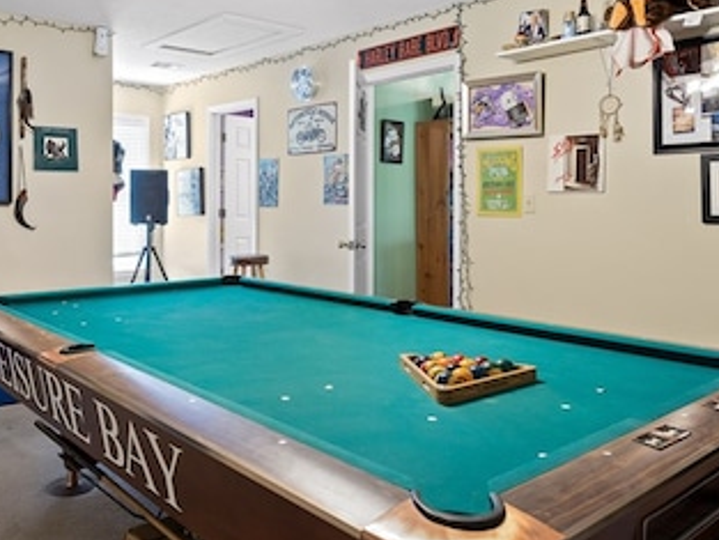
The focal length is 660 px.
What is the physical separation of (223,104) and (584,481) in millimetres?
5014

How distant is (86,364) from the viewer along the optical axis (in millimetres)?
1524

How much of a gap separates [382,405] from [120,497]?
952mm

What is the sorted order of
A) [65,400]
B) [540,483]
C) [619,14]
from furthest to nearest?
[619,14] → [65,400] → [540,483]

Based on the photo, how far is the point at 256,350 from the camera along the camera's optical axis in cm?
185

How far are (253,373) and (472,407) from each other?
20.9 inches

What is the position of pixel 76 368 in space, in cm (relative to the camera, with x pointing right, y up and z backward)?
(-65, -22, -149)

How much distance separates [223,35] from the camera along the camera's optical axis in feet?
13.9

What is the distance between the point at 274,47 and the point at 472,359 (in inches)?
142

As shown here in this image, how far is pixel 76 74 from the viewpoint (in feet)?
13.2

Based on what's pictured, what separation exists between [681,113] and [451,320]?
4.85 ft

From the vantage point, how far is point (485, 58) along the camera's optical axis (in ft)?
11.7

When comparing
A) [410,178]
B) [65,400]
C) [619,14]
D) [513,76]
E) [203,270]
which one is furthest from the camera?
[203,270]

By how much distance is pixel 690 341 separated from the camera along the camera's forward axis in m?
2.95

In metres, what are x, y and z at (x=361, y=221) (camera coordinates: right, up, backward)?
(0.00, 0.33, -4.38)

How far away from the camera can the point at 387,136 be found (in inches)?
188

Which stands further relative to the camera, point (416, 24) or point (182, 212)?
point (182, 212)

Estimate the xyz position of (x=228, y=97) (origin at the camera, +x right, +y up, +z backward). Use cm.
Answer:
(-111, 146, -540)

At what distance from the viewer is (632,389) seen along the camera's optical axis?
1.53 m

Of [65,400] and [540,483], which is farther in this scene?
[65,400]

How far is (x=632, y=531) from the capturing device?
96 cm

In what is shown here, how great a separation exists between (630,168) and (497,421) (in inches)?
84.0

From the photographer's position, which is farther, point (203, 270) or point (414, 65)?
point (203, 270)
